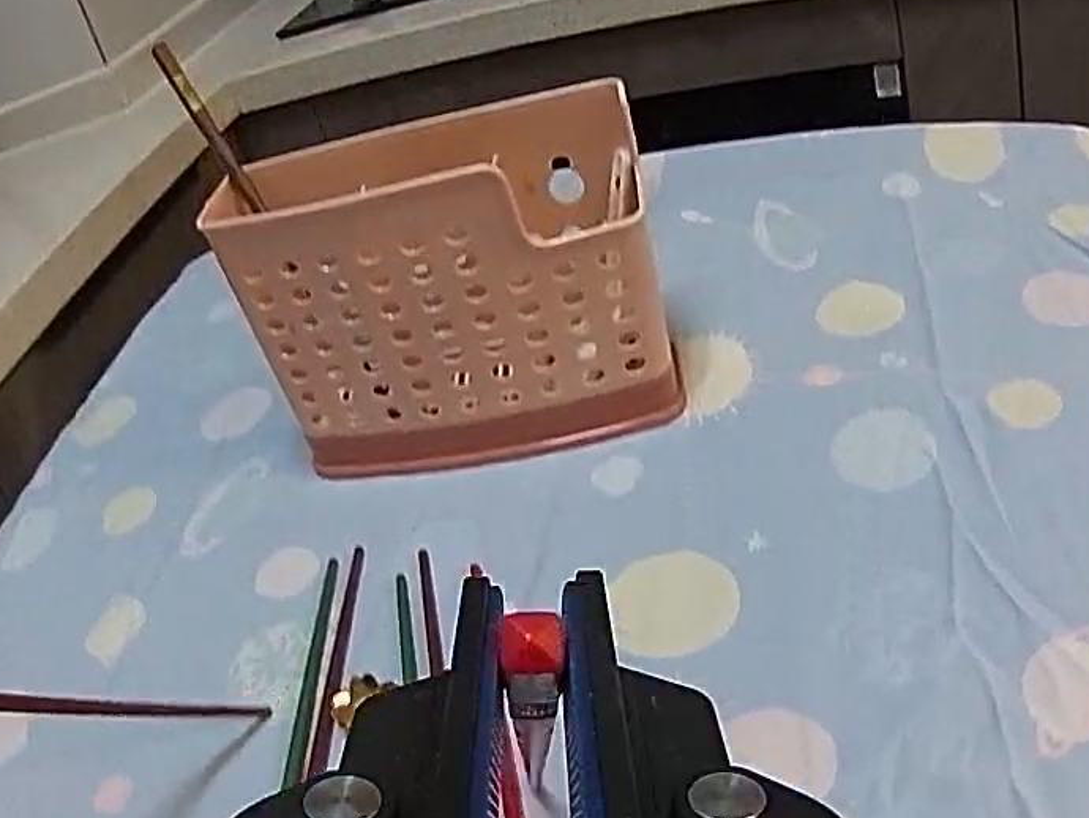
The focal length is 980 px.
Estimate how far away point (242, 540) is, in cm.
45.2
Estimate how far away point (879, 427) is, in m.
0.405
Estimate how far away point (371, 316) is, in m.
0.415
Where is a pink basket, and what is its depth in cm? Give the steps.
Position in the image: (436, 296)
Opposite edges: (257, 337), (650, 248)
Size in the image = √((650 − 257)² + (337 − 248)²) = 403 px
True size ≈ 17.8 cm
Depth = focal length × true size ÷ size in the image = 980 × 17.8 ÷ 403 = 43.3 cm
